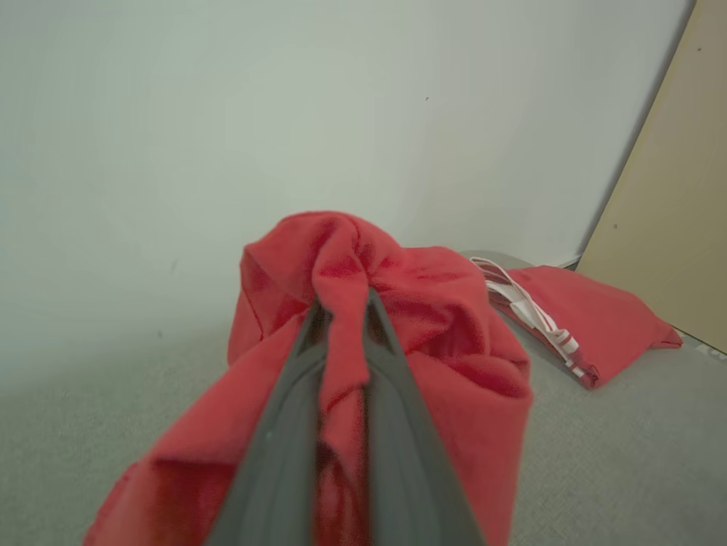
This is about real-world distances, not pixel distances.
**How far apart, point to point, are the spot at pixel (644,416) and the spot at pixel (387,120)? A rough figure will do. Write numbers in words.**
Forty-seven centimetres.

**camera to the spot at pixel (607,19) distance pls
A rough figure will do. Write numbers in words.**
Seventy-six centimetres.

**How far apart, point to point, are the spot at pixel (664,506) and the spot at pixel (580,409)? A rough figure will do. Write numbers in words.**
Nine centimetres.

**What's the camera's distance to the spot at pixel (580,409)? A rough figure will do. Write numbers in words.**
Thirty-three centimetres.

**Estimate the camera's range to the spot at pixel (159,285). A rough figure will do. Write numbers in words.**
Forty-two centimetres.

